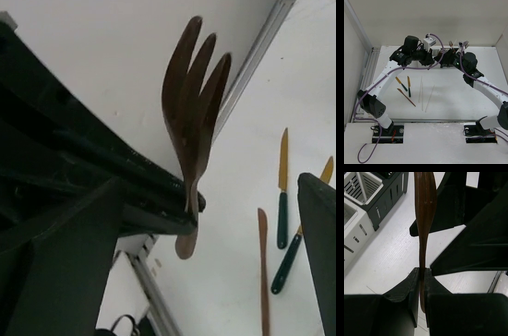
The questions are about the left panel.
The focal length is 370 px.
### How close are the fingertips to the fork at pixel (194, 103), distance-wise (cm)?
6

